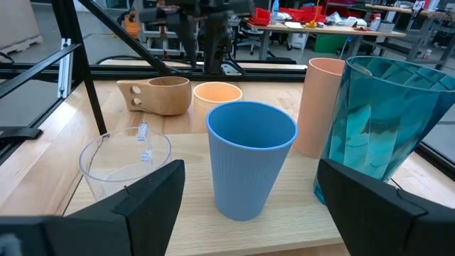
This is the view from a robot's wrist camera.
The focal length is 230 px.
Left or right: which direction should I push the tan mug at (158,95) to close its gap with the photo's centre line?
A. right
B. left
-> A.
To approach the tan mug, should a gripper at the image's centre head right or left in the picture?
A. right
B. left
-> B.
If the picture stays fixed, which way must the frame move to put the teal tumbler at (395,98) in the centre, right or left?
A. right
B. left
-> A.
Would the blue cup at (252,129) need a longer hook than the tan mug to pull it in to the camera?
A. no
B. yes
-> A.
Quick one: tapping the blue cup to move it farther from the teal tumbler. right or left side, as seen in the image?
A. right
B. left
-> A.
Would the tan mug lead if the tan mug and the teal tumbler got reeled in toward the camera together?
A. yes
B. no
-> B.
